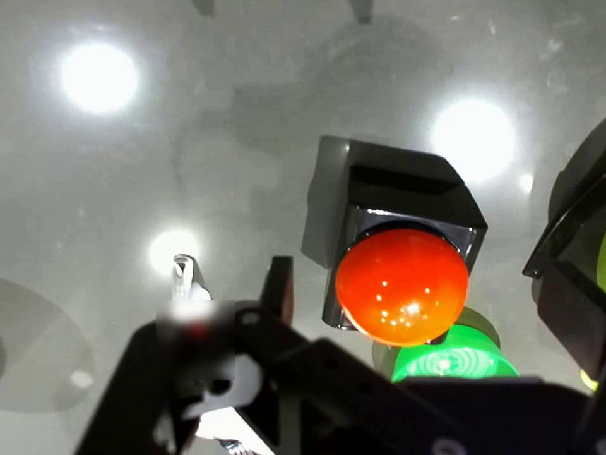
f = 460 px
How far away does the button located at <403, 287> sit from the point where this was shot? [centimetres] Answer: About 28 centimetres.
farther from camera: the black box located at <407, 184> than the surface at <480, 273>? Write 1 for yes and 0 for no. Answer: 0
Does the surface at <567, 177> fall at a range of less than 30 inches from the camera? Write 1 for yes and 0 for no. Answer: 1
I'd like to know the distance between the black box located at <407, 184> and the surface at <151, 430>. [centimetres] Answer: About 29 centimetres.
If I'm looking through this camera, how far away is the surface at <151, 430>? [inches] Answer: About 3 inches.
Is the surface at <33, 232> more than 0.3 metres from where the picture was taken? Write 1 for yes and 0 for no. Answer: 1
